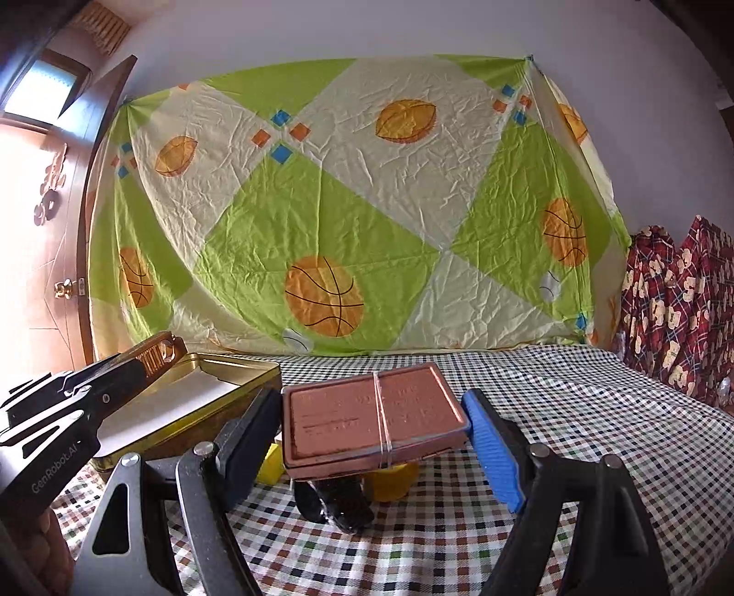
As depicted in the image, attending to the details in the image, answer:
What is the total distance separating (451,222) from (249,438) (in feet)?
1.75

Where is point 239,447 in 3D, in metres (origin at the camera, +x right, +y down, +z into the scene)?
(-0.041, 0.041, 0.074)

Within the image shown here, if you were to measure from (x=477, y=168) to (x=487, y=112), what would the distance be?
17.3cm

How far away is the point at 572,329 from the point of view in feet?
1.72

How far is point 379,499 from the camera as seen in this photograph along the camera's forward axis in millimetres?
178

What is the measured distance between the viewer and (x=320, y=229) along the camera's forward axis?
1.725 ft

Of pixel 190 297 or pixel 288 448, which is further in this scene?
pixel 190 297

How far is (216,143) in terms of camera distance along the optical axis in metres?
0.50

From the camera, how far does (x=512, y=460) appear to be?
6.7cm

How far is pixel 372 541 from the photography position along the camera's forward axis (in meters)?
0.14

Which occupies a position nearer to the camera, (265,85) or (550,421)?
(550,421)

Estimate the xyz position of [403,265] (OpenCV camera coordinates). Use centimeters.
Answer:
(6.3, -9.6, 53.4)

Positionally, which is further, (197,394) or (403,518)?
(197,394)

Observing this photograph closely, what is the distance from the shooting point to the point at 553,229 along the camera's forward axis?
0.51 meters

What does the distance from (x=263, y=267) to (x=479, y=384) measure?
455 millimetres

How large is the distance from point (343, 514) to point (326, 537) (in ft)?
0.08

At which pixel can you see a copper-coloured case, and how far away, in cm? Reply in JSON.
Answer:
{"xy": [372, 413], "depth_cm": 10.8}

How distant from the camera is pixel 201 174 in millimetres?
506

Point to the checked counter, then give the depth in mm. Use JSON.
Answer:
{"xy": [574, 413], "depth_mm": 265}
